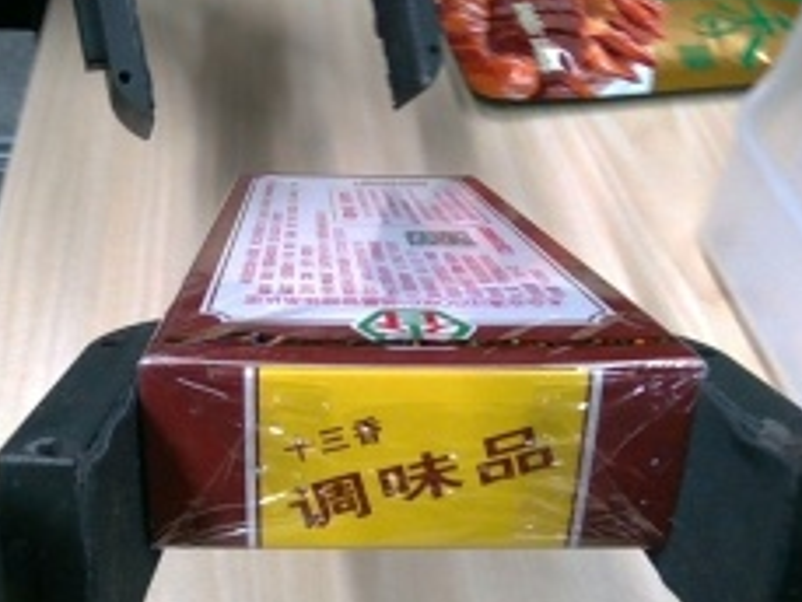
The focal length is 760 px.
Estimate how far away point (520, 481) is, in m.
0.08
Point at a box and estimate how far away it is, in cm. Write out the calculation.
Pixel: (411, 390)
Edge pixels: (141, 362), (698, 362)
Span in pixels = 698 - 141 = 557 px
Actual span ~ 5.8 cm
Distance from the camera = focal length * actual span / span in pixels = 760 * 5.8 / 557 = 7.9 cm
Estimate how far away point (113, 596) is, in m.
0.07
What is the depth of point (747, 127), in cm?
21.5
